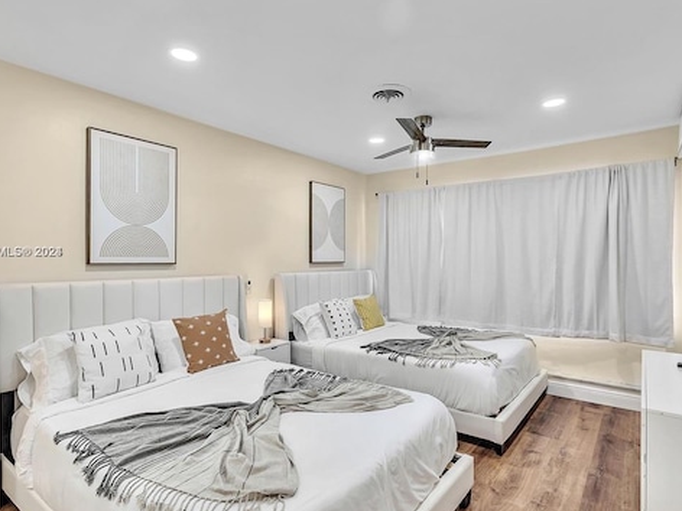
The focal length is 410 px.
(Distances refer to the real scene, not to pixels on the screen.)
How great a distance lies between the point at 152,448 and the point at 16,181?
6.38ft

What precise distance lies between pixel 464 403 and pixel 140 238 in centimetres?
277

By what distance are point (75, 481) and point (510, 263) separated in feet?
13.7

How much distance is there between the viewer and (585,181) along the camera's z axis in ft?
13.4

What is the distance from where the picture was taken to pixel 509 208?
4.54 metres

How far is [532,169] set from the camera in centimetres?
447

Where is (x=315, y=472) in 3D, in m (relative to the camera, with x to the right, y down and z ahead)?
(-0.10, 0.85, 1.59)

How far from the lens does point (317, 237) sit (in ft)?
16.1

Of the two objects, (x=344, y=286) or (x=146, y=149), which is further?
(x=344, y=286)

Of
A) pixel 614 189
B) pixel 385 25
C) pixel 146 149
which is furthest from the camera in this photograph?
pixel 614 189

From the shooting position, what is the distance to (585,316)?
4.06m

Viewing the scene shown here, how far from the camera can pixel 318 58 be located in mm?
2432

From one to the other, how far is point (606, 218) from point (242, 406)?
3771mm

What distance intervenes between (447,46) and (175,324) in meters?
2.57

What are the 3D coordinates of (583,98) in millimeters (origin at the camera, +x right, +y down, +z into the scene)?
(1826, -1185, 3069)

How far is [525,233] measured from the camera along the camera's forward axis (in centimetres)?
445

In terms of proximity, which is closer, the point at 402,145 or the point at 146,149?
the point at 146,149

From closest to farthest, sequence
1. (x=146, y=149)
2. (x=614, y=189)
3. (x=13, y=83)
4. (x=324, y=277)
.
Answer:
1. (x=13, y=83)
2. (x=146, y=149)
3. (x=614, y=189)
4. (x=324, y=277)

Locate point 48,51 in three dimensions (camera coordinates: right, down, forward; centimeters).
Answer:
(-170, -119, 235)

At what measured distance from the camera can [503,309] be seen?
4559 millimetres

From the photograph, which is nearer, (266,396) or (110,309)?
(266,396)

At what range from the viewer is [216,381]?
266 centimetres

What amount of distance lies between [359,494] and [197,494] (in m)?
0.59
